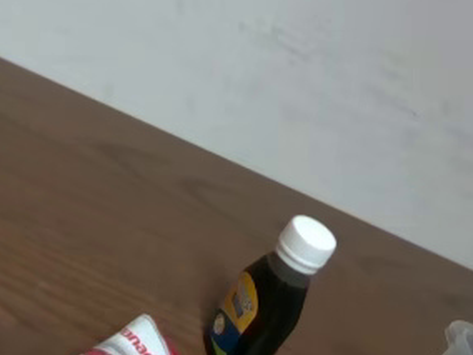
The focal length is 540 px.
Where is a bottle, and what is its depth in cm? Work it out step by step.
Position in the image: (250, 324)
Opposite edges: (238, 276), (297, 317)
Size in pixels = sqrt((297 - 238)^2 + (317 - 276)^2) = 72 px
Physical size ≈ 4.2 cm
Distance from the camera = focal length * physical size / size in pixels = 540 * 4.2 / 72 = 31.5 cm
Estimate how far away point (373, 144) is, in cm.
60.1
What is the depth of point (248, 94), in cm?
58.6
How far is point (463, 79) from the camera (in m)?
0.557
